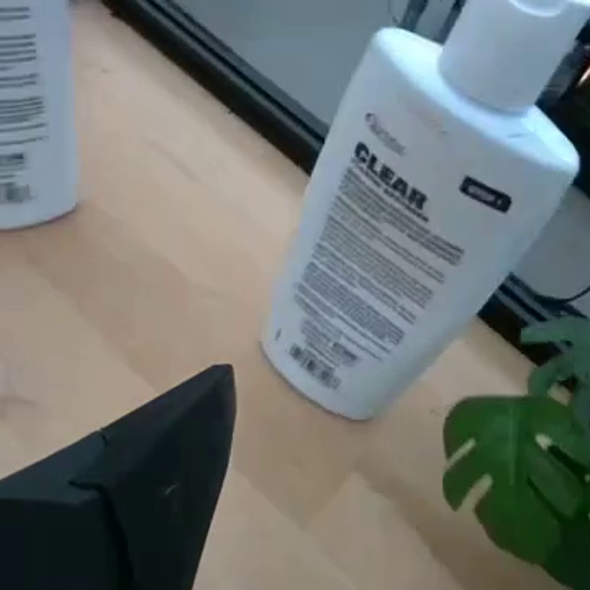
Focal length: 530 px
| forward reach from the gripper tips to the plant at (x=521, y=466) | 1.5 in |
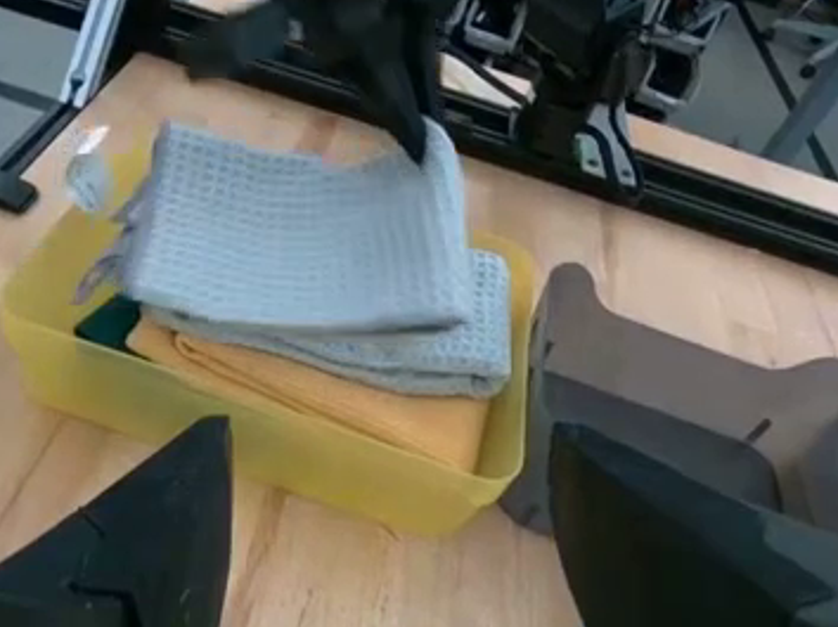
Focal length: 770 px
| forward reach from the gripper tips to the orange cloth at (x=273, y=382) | 9.7 in |
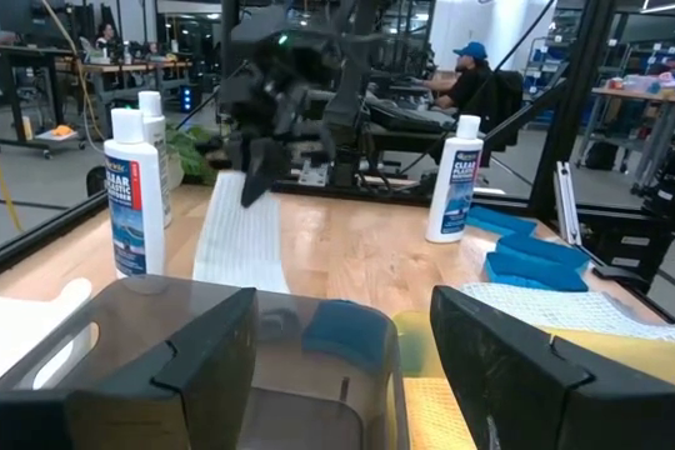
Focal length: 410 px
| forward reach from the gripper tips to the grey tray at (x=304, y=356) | 5.8 in |
